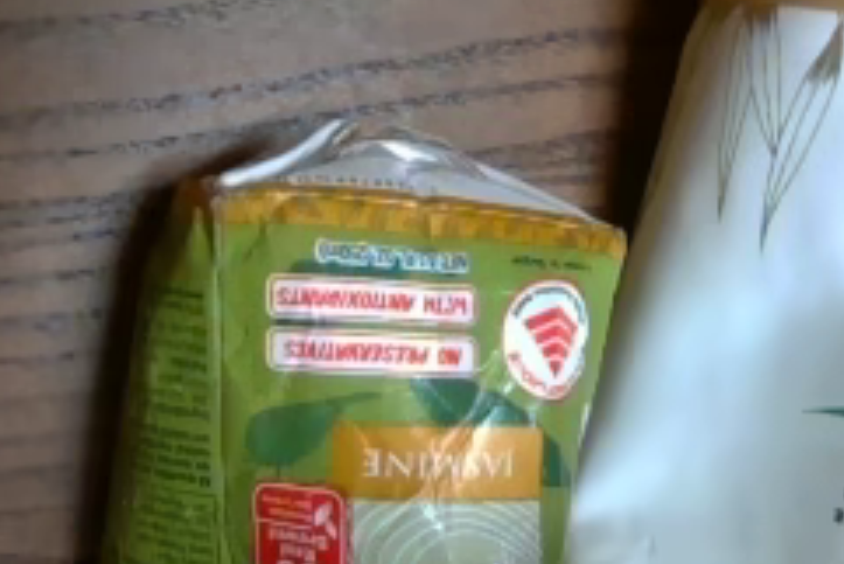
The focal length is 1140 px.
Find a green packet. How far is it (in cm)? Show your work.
Position in the image: (376, 285)
Edge pixels: (116, 480), (559, 550)
Apparent size = sqrt((559 - 116)^2 + (550 - 480)^2) = 448 px
True size ≈ 5.6 cm
Distance from the camera = focal length * true size / apparent size = 1140 * 5.6 / 448 = 14.2 cm
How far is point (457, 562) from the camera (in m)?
0.133
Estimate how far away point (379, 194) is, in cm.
13.5
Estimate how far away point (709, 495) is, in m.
0.164
